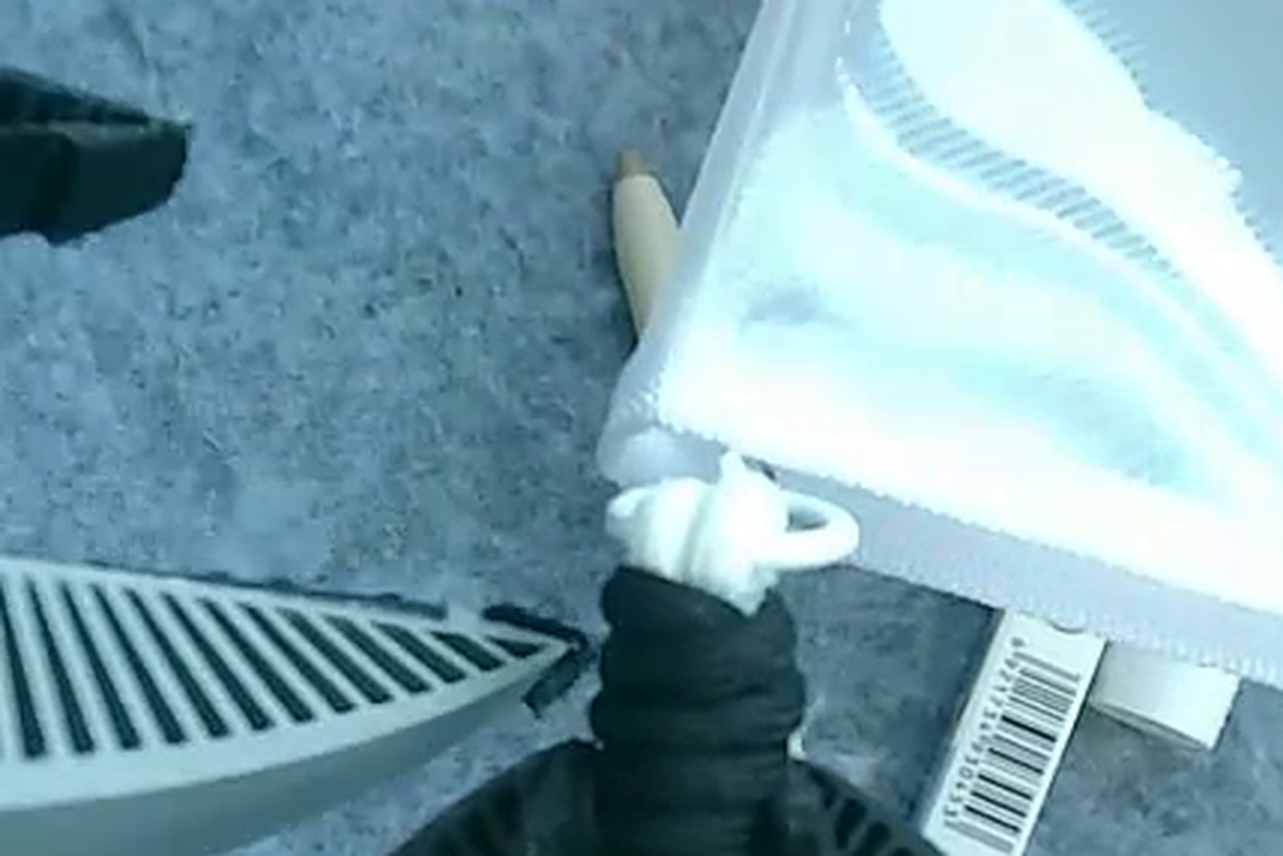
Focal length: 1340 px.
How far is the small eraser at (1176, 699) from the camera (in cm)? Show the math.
Actual size ≈ 2.0 cm
Opposite edges: (1094, 672), (1225, 716)
Size in the image = √((1225 − 1094)² + (716 − 672)²) = 138 px
Depth = focal length × actual size ÷ size in the image = 1340 × 2.0 ÷ 138 = 19.4 cm
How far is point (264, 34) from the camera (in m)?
0.222
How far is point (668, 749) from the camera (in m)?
0.117
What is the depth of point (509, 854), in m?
0.109
